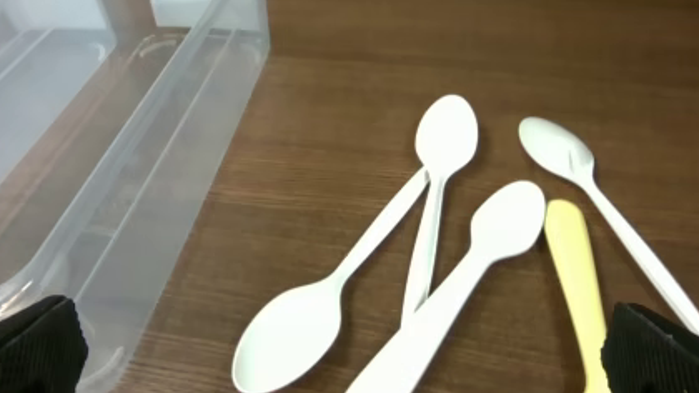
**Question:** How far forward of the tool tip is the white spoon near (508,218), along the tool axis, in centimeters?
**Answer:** 16.6 cm

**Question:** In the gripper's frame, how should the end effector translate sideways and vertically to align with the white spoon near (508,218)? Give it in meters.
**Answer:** right by 0.085 m, then down by 0.089 m

